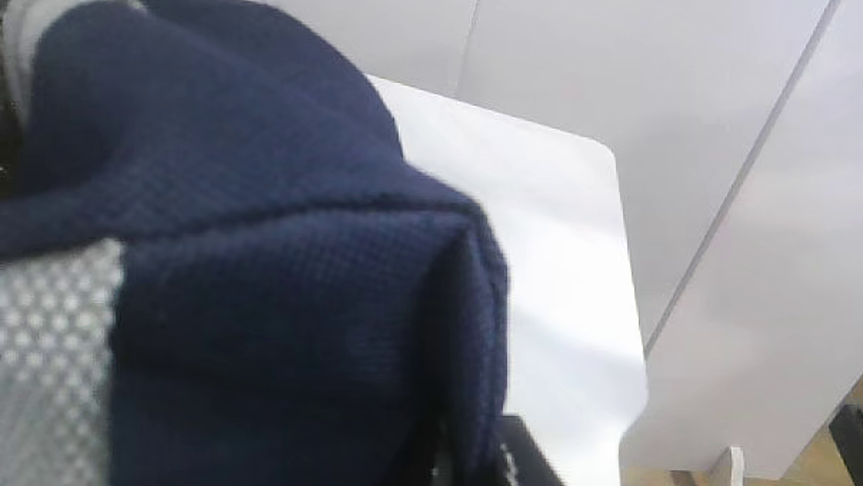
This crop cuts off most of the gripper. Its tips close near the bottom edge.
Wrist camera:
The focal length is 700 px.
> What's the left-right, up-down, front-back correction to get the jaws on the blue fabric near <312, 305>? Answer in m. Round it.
0.02 meters left; 0.04 meters up; 0.02 meters back.
